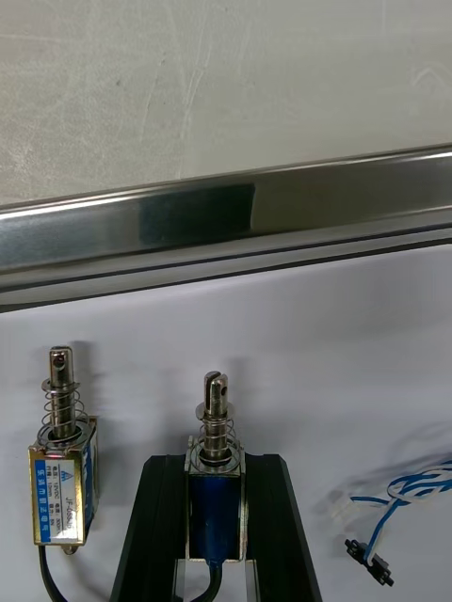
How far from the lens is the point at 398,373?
0.109 m

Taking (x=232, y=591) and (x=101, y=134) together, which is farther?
(x=232, y=591)

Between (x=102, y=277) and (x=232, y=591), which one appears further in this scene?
(x=232, y=591)

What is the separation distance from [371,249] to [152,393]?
0.072 m

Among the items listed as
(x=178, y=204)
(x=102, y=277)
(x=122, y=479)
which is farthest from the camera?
(x=122, y=479)

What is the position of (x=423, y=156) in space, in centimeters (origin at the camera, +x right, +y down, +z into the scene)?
(3.8, -2.5, 6.7)

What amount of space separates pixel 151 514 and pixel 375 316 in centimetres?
7.6

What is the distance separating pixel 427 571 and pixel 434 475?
4.0cm

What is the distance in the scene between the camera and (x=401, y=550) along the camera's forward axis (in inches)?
4.88

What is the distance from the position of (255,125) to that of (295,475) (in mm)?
102

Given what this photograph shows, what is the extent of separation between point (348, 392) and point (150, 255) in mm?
75

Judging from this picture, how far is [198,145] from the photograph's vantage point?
0.094 m

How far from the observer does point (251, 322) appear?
10.2 cm

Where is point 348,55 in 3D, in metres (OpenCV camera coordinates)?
(0.033, -0.059, 0.092)

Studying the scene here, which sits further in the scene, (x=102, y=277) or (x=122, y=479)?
(x=122, y=479)

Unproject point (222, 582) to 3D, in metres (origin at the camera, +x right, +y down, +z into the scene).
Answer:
(0.002, 0.097, 0.121)

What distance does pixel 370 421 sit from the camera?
0.367ft

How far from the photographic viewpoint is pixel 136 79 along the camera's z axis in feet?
0.294

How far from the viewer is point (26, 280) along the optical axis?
0.236 feet

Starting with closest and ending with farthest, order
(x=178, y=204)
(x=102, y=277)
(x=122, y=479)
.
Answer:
(x=178, y=204) < (x=102, y=277) < (x=122, y=479)

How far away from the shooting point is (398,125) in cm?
9.6

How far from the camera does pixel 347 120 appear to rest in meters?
0.095

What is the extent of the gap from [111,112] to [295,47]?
4.8 cm
